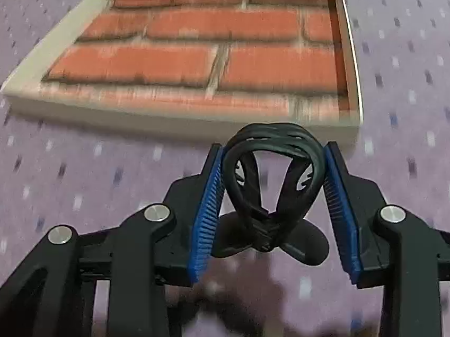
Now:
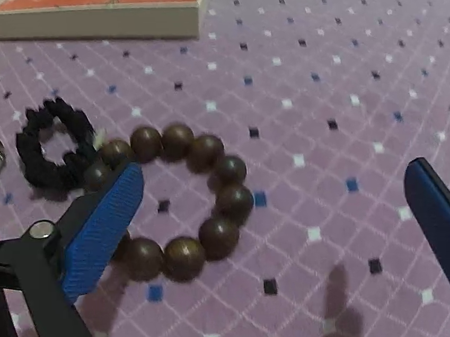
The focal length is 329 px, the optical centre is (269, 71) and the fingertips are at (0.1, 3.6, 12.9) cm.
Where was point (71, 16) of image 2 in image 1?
[174, 122]
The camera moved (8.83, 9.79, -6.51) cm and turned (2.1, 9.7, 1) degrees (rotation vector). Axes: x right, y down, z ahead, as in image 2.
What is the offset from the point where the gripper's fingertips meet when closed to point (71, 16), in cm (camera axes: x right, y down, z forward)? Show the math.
Same point in image 1: (174, 122)
Lens distortion: too large to triangulate
Depth ≈ 27.6 cm
Right of the camera ≈ -19.5 cm
Down from the camera ≈ -5.5 cm
From the fingertips = (right, down, depth) − fingertips = (-19.5, -5.5, 27.6) − (0.1, 3.6, 12.9) = (-19.6, -9.1, 14.7) cm
Between the fingers? no
